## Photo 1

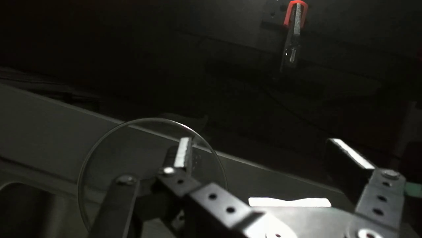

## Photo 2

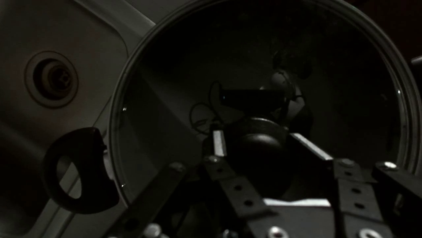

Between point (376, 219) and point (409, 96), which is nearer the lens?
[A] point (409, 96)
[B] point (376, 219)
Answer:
[B] point (376, 219)
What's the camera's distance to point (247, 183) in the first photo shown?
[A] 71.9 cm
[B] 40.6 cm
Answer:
[B] 40.6 cm
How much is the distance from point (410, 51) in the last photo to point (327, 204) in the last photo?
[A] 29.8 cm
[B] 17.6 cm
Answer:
[A] 29.8 cm
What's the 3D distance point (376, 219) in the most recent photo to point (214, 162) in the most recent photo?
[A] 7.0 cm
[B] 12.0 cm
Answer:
[A] 7.0 cm
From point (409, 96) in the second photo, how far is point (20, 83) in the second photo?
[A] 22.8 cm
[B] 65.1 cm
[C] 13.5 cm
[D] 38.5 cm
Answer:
[B] 65.1 cm
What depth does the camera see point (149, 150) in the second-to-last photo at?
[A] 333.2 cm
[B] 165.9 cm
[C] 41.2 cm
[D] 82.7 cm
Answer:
[C] 41.2 cm
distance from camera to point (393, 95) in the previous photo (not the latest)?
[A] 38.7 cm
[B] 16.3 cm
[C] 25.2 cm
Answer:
[A] 38.7 cm
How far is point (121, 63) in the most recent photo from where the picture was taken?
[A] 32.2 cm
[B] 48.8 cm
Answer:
[B] 48.8 cm
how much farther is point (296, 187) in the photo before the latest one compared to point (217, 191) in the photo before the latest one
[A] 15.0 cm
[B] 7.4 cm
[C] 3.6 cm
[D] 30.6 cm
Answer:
[D] 30.6 cm
